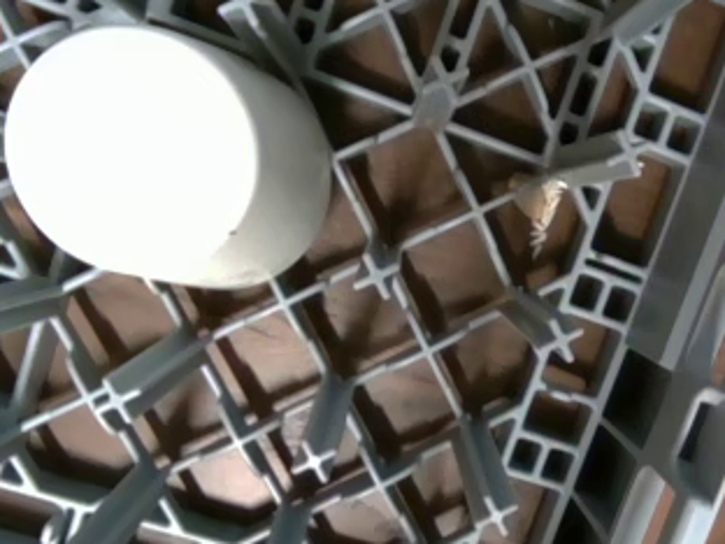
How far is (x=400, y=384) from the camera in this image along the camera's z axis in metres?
0.301

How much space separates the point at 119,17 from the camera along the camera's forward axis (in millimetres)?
279

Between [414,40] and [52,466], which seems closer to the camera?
[414,40]

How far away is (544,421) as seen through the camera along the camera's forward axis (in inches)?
11.62

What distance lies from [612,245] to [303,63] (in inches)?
5.27

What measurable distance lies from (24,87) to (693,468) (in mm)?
204

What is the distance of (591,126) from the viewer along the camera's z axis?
28.1 cm

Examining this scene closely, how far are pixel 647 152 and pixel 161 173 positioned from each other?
178 mm

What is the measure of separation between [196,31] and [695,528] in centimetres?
23.0

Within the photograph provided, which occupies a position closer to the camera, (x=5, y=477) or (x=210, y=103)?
(x=210, y=103)

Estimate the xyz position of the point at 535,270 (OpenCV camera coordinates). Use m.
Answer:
(0.069, -0.001, 0.296)

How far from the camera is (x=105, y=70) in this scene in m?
0.189

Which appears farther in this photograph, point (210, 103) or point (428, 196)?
point (428, 196)

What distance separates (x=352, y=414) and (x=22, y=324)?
11.6 cm

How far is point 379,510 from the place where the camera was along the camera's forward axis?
0.307 m

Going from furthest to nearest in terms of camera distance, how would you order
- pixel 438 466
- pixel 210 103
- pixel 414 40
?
pixel 438 466 → pixel 414 40 → pixel 210 103

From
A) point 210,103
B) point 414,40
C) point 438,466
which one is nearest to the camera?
point 210,103

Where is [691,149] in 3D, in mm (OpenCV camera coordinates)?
(125, -47, 275)

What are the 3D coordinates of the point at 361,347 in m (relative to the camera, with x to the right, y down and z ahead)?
(0.001, 0.030, 0.301)

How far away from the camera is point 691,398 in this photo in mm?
220

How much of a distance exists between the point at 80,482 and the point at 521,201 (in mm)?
205

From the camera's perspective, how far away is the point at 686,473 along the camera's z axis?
0.213m

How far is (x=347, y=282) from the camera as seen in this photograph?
298 millimetres
